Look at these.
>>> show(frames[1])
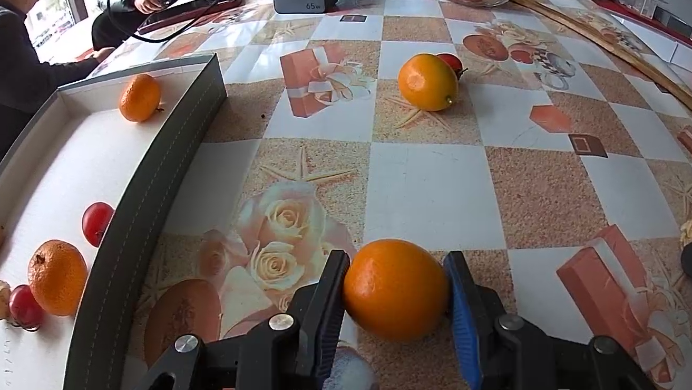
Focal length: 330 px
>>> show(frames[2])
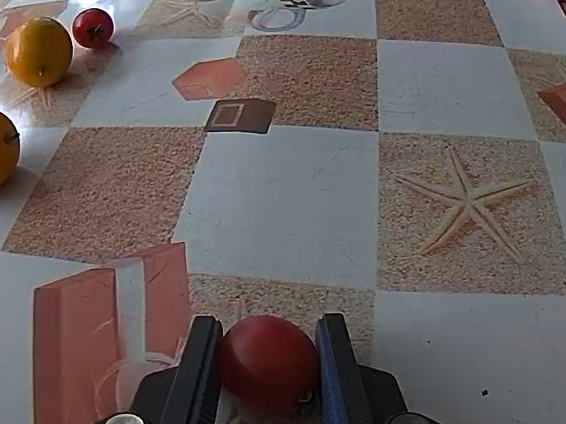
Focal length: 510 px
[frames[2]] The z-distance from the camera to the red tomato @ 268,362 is 10.3 cm.
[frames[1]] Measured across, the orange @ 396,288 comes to 3.3 cm.
